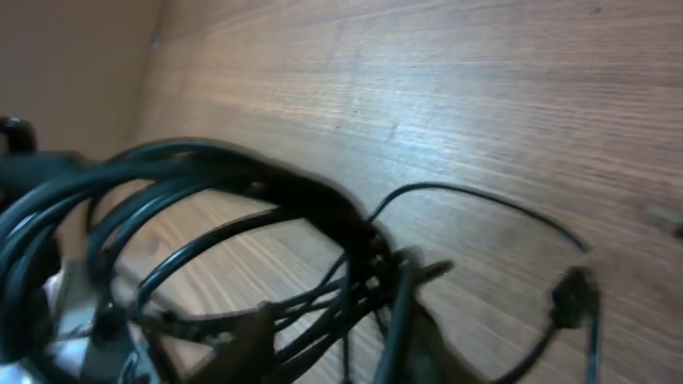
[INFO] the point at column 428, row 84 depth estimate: 252mm
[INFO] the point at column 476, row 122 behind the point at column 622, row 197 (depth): 56mm
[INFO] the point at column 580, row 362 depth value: 168mm
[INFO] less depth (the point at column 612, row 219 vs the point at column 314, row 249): The point at column 612, row 219
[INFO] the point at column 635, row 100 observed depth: 169mm
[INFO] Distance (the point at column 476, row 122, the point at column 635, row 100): 79mm
